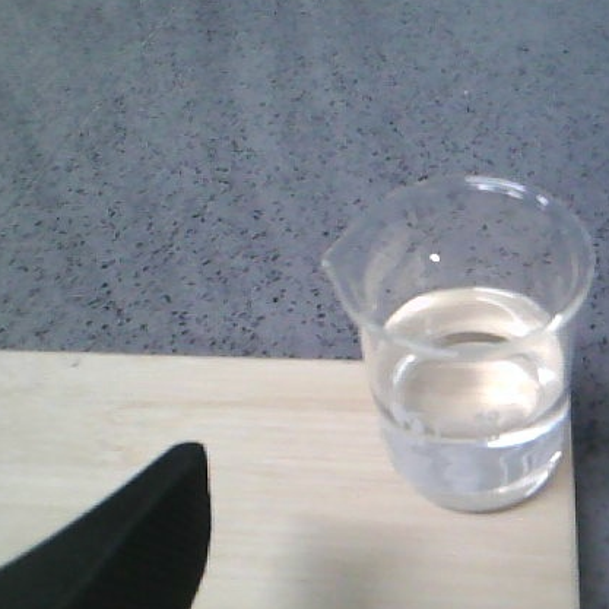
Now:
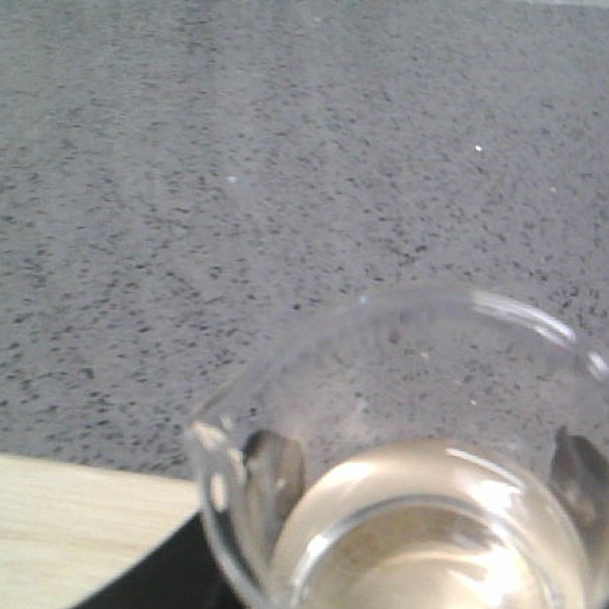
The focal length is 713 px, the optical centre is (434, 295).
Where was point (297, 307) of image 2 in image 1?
[325, 233]
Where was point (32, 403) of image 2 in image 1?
[127, 324]
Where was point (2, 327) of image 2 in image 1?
[92, 273]
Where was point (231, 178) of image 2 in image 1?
[258, 140]
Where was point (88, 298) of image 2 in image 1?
[157, 244]
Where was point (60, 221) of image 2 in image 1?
[124, 188]
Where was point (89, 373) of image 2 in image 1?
[168, 298]
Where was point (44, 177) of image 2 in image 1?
[103, 155]
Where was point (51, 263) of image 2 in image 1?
[123, 221]
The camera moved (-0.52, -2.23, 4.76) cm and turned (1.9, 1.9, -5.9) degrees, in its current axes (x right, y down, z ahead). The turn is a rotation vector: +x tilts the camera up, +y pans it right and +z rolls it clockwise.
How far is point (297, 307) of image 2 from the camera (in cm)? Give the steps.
Match in image 1: (325, 233)
Lens distortion: small
Corrected for the turn = (325, 233) rotated by (-1.9, -1.9, 5.9) degrees = (307, 244)
Disparity in y = 244 − 307 = -63 px
Pixels from centre = 244 − 295 = -51 px
Depth = (focal length × move down − pixels from centre × move ahead) / disparity = (713 × (-2.23) − (-51) × 4.76) / (-63) = (-1589.99 − (-242.76)) / (-63) = -1347.23 / (-63) = 21.4 cm
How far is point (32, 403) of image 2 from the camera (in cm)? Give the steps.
Match in image 1: (127, 324)
Lens distortion: small
Corrected for the turn = (127, 324) rotated by (-1.9, -1.9, 5.9) degrees = (96, 315)
Disparity in y = 315 − 403 = -88 px
Pixels from centre = 315 − 295 = 20 px
Depth = (focal length × move down − pixels from centre × move ahead) / disparity = (713 × (-2.23) − 20 × 4.76) / (-88) = (-1589.99 − 95.2) / (-88) = -1685.19 / (-88) = 19.1 cm
